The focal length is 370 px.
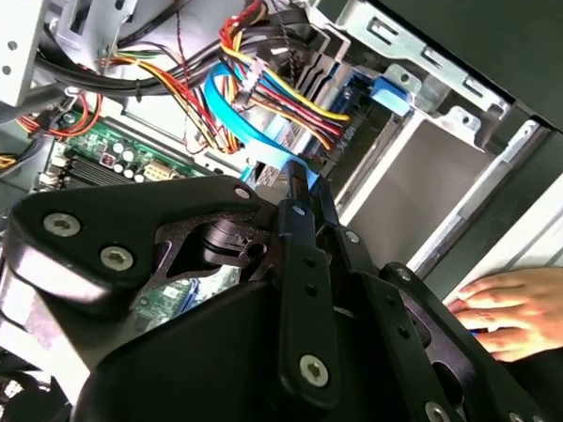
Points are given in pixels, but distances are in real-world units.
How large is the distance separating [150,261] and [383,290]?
5.9 centimetres

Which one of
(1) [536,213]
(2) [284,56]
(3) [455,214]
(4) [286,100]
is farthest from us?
(1) [536,213]

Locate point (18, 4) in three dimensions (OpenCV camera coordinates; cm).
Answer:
(-9.6, -7.6, 13.4)

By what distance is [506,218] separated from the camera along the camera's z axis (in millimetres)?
176

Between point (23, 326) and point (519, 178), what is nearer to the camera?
point (23, 326)

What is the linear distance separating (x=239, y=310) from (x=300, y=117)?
0.110 m

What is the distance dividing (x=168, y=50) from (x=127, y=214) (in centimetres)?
22.6

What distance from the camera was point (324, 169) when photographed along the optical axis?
182 mm

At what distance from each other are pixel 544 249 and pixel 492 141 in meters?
0.316

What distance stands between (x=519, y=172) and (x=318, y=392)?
15.4 cm

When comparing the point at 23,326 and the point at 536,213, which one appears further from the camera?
the point at 536,213

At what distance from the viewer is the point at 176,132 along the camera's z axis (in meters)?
0.315

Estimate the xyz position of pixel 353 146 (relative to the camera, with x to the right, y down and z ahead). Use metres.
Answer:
(0.034, -0.031, 0.177)

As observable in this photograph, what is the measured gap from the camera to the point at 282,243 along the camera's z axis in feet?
0.324

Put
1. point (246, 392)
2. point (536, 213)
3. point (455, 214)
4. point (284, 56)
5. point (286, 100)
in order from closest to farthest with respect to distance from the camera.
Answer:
point (246, 392), point (286, 100), point (455, 214), point (284, 56), point (536, 213)

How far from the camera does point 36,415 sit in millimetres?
299

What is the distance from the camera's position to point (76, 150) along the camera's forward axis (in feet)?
1.003

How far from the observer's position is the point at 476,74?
15.3cm

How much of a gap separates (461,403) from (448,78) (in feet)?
0.396

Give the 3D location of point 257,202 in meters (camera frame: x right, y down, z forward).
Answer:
(-0.008, -0.003, 0.115)

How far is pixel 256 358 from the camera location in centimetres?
7.0

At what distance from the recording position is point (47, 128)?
0.843ft

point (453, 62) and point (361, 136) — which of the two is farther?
point (361, 136)
